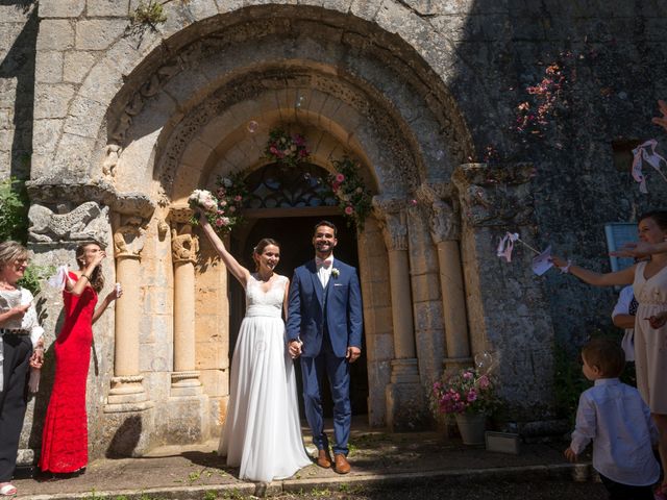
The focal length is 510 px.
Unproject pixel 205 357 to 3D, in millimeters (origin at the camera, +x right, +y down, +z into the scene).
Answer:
(-1397, 1180, 5594)

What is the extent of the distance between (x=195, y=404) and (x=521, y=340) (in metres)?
3.22

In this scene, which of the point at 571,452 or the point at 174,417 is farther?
the point at 174,417

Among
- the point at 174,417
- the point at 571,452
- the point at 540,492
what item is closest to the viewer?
the point at 571,452

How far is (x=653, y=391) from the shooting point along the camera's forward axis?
295 centimetres

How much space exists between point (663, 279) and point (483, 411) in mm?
2024

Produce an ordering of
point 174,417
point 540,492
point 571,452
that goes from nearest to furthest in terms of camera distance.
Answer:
point 571,452 < point 540,492 < point 174,417

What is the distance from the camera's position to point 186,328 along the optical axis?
5422 millimetres

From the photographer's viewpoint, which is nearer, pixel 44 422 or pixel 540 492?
pixel 540 492

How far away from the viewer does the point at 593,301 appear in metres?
5.30

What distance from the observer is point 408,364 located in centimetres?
537

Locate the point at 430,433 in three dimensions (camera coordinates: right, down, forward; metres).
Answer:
(0.96, 1.81, 5.03)

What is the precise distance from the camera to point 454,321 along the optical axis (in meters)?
5.12

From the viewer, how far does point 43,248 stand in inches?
181

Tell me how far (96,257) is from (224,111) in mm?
2310

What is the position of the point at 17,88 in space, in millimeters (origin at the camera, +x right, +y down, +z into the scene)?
(-3549, -1819, 5738)

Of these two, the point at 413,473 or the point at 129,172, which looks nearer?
the point at 413,473

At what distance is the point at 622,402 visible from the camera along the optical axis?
8.29ft

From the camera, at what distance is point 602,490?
3.30 m

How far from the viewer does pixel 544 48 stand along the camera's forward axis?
5902mm

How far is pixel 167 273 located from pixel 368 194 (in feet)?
7.88

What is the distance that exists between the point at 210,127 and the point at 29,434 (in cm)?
346

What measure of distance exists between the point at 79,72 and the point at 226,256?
255 centimetres
